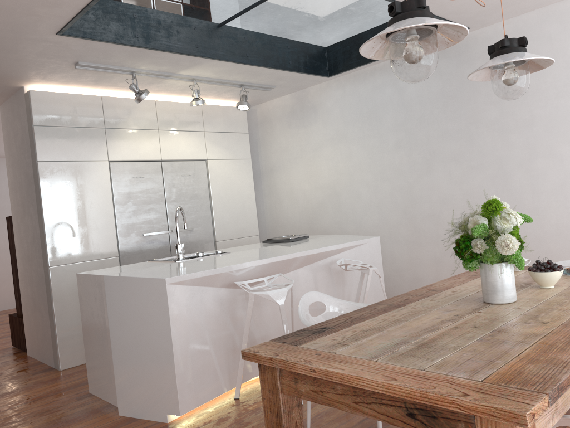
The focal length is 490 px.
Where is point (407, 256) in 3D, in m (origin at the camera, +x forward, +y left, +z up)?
(4.75, -1.17, -0.40)

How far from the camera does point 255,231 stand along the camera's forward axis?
19.3ft

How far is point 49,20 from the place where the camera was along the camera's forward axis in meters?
3.04

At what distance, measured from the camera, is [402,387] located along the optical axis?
1.26 metres

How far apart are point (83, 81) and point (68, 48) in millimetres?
869

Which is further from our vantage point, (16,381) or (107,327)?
(16,381)

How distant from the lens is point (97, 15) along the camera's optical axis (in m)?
3.43

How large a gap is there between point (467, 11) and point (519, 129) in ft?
3.30

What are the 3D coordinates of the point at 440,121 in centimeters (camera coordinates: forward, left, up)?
(438, -138, 82)

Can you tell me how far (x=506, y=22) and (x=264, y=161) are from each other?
10.2ft

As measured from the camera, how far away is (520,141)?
12.8ft

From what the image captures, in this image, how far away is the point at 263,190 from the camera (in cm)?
619

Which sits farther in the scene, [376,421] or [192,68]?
[192,68]

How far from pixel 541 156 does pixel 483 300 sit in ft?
7.30

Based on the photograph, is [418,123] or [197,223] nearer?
[418,123]

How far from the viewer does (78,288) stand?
11.4 feet

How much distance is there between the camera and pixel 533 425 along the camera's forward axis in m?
1.14

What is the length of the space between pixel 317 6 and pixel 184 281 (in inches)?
98.1

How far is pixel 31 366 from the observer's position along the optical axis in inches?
178

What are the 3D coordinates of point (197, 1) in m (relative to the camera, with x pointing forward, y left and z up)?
(3.69, 0.65, 1.58)

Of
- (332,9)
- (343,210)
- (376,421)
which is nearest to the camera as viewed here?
(376,421)

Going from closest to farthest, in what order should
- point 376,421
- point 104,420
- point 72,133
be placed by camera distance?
point 376,421 < point 104,420 < point 72,133

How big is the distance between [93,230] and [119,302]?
5.51ft
